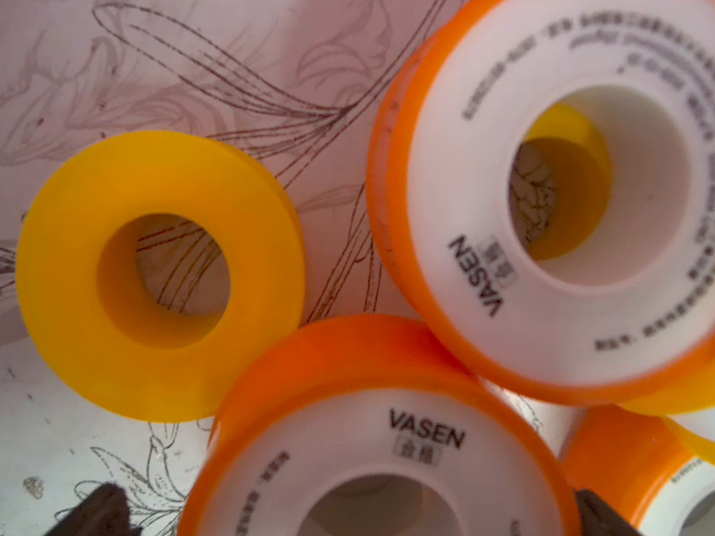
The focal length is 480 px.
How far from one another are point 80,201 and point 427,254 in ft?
0.224

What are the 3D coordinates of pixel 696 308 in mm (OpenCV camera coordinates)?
(56, 6, 81)

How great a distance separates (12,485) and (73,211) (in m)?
0.085

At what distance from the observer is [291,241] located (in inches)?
3.89

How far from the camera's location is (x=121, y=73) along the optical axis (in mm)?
110

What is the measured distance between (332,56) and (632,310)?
81 millimetres

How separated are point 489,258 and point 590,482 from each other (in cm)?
8.0

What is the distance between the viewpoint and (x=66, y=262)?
0.311 ft

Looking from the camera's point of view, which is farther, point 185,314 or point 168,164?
point 185,314

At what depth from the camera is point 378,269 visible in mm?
125

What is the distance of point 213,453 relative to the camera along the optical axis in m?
0.080

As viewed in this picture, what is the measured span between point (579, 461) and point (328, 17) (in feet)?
0.402

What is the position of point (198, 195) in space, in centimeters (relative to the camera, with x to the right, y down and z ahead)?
(-3.2, -1.4, 9.4)

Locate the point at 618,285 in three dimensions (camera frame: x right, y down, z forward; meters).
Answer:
(0.043, 0.002, 0.080)

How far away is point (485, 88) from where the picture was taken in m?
0.071

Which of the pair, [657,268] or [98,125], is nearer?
[657,268]

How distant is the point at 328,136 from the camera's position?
0.384 feet

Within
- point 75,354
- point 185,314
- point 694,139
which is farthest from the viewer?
point 185,314

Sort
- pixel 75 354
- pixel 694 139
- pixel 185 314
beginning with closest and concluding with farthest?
pixel 694 139
pixel 75 354
pixel 185 314

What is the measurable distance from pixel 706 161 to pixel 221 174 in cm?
8.4

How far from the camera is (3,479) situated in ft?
0.431

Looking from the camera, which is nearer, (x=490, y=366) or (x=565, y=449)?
(x=490, y=366)

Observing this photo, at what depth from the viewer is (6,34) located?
0.107 m
